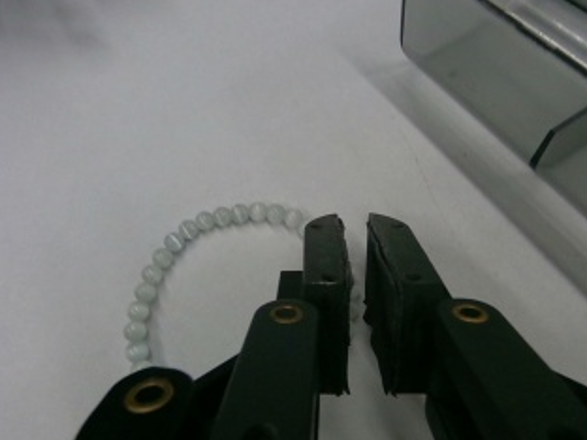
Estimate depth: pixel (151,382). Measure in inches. 2.3 inches
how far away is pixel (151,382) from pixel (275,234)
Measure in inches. 2.8 inches
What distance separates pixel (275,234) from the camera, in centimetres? 12.4 centimetres
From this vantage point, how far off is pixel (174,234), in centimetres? 13.1 centimetres
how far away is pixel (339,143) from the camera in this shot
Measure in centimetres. 13.9 centimetres
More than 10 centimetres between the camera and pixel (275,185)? yes
